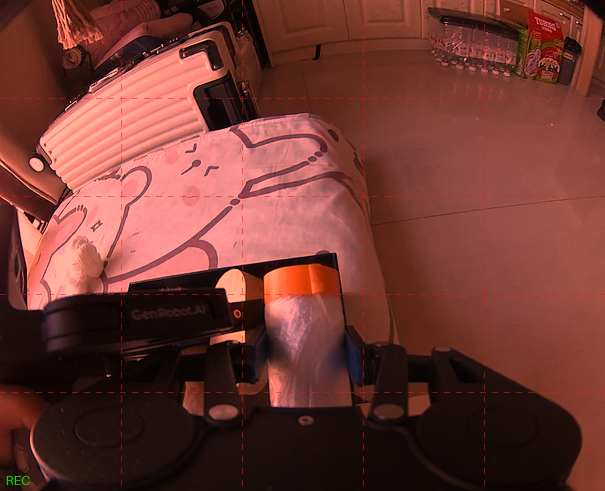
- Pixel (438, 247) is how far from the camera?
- about 0.468 metres
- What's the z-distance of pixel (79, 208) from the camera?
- about 0.459 metres
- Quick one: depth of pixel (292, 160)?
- about 0.380 metres
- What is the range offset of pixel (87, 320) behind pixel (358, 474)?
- about 0.022 metres
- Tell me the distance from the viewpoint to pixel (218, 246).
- about 0.322 metres
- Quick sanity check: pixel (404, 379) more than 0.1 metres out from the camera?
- no
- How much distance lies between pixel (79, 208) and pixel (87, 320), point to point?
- about 0.606 metres
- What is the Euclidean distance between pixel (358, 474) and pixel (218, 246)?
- about 0.310 metres
